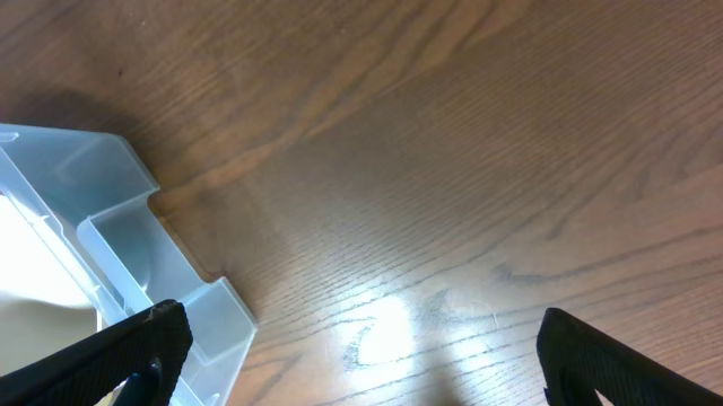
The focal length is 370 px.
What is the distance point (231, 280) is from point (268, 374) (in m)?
0.11

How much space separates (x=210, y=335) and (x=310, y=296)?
9.3 centimetres

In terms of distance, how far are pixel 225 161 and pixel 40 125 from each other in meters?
0.18

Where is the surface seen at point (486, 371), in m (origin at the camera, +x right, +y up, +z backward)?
(0.122, -0.163, -0.348)

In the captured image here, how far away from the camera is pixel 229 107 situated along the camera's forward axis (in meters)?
0.32

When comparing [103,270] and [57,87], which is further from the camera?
[57,87]

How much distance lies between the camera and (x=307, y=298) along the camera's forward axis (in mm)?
350

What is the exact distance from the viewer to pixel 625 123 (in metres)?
0.29

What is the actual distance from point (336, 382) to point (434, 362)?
3.95 inches

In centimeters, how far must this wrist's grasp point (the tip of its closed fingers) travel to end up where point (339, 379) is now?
30.6

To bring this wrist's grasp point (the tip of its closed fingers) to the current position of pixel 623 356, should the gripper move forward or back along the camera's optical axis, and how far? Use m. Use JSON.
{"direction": "back", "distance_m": 0.030}

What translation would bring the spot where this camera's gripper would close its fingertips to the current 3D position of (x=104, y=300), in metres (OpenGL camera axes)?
(-0.169, -0.031, -0.147)

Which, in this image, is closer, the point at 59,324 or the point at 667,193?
the point at 667,193

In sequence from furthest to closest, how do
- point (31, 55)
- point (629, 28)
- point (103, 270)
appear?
point (31, 55) → point (629, 28) → point (103, 270)

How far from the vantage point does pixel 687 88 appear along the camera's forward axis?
0.28 m

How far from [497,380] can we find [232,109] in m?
0.35

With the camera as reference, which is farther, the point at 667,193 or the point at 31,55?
the point at 31,55

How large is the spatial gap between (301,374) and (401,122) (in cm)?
26.6

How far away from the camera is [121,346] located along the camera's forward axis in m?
0.07

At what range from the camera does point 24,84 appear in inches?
13.12

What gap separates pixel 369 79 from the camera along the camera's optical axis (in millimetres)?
305

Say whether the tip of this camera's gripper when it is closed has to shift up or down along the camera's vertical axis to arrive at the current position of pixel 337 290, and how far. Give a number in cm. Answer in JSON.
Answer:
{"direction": "down", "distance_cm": 4.9}

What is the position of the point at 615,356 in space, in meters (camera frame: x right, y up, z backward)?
(0.046, -0.028, -0.066)

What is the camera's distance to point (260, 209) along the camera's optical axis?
1.104 feet

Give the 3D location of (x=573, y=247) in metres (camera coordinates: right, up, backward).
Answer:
(0.187, -0.040, -0.317)

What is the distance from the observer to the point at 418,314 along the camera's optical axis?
343 mm

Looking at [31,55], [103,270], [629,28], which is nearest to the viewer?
[103,270]
